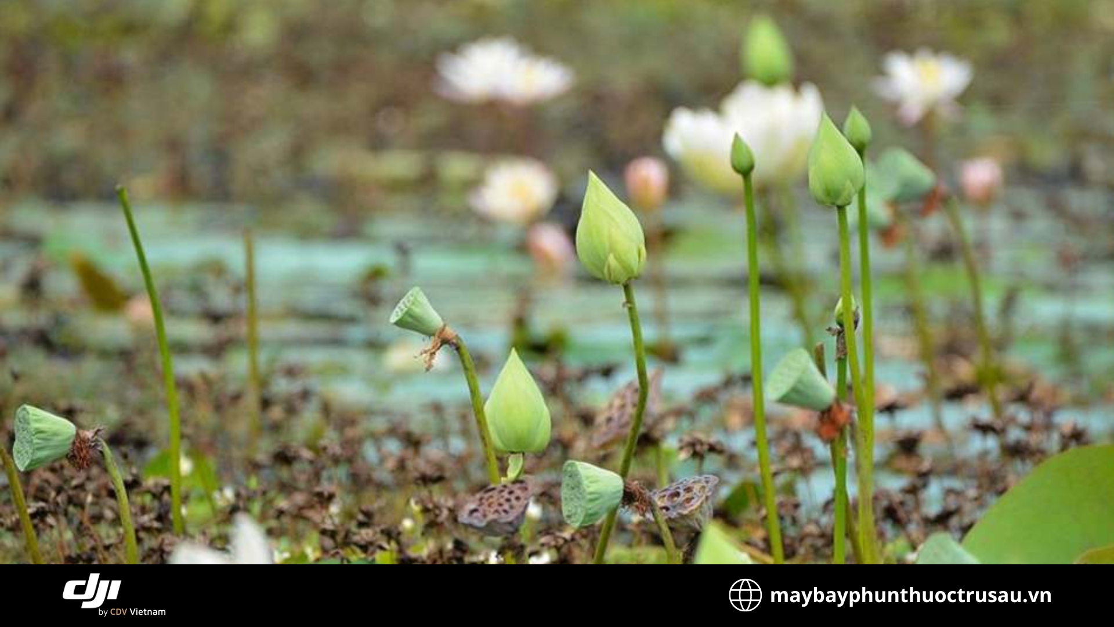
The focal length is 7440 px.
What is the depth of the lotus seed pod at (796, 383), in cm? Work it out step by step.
Edge pixels: (765, 392), (835, 392)
True size ≈ 5.5 cm
Size in the image = 835 − 765 = 70 px
Depth = focal length × true size ÷ size in the image = 7440 × 5.5 ÷ 70 = 584.6 cm
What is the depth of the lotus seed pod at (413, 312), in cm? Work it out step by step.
Edge pixels: (400, 299), (435, 335)
True size ≈ 4.0 cm
Size in the image = √((435 − 400)² + (335 − 299)²) = 50 px
Depth = focal length × true size ÷ size in the image = 7440 × 4.0 ÷ 50 = 595.2 cm
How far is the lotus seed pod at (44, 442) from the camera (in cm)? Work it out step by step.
Edge pixels: (25, 404), (25, 471)
True size ≈ 5.4 cm
Size in the image = 471 − 404 = 67 px
Depth = focal length × true size ÷ size in the image = 7440 × 5.4 ÷ 67 = 599.6 cm
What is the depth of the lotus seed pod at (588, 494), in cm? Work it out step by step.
Edge pixels: (580, 460), (580, 528)
True size ≈ 5.3 cm
Size in the image = 528 − 460 = 68 px
Depth = focal length × true size ÷ size in the image = 7440 × 5.3 ÷ 68 = 579.9 cm
